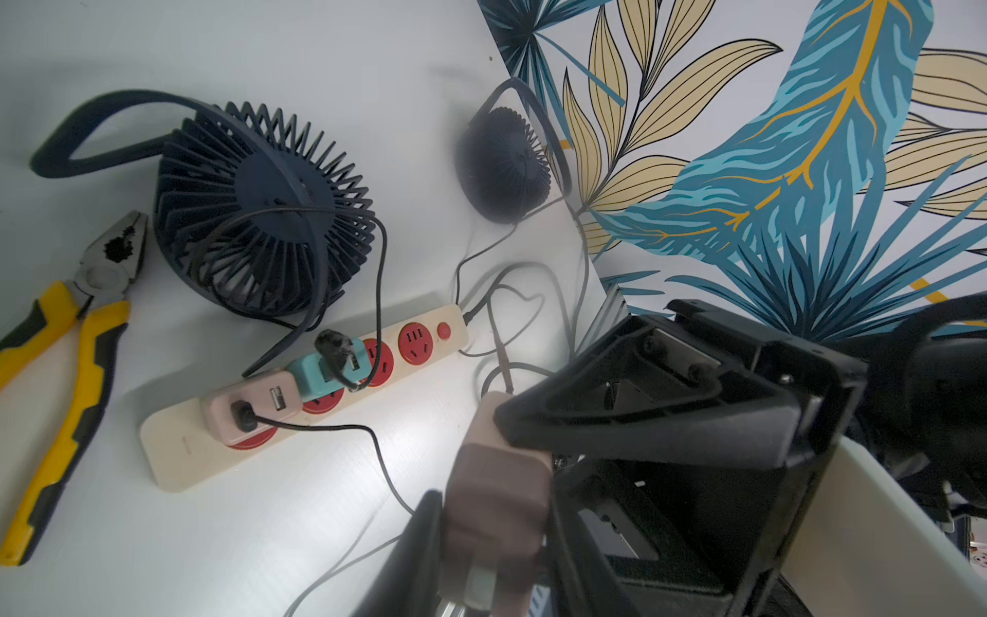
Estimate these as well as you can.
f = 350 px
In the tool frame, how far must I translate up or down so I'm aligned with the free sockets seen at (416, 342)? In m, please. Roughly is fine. down: 0.08 m
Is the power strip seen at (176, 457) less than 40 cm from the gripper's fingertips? yes
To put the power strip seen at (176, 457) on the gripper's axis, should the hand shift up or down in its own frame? down
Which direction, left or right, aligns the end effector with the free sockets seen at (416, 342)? left
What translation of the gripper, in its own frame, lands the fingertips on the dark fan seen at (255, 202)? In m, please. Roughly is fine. left: 0.15 m, up: 0.04 m, forward: 0.16 m
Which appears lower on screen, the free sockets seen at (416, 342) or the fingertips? the fingertips
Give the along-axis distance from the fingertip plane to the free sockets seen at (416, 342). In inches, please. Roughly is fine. ~8 in
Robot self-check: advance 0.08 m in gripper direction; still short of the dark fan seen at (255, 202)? yes
